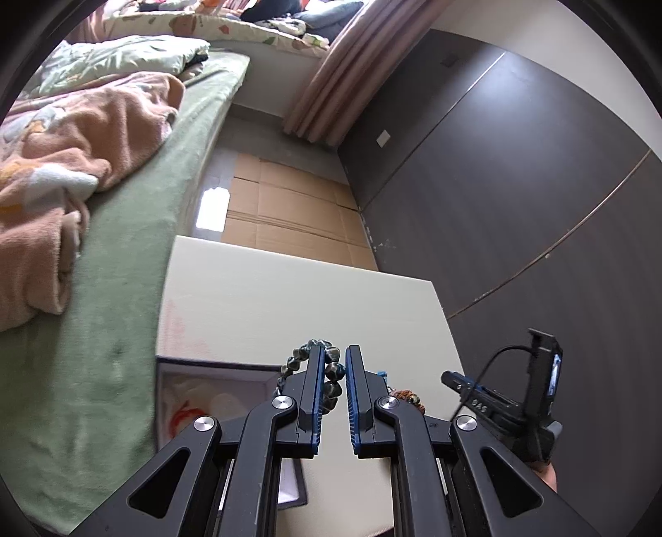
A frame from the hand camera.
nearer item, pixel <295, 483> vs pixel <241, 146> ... pixel <295, 483>
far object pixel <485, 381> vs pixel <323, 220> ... pixel <323, 220>
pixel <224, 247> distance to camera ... 28.6 cm
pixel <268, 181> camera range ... 111.7 cm
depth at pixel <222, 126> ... 119.1 cm
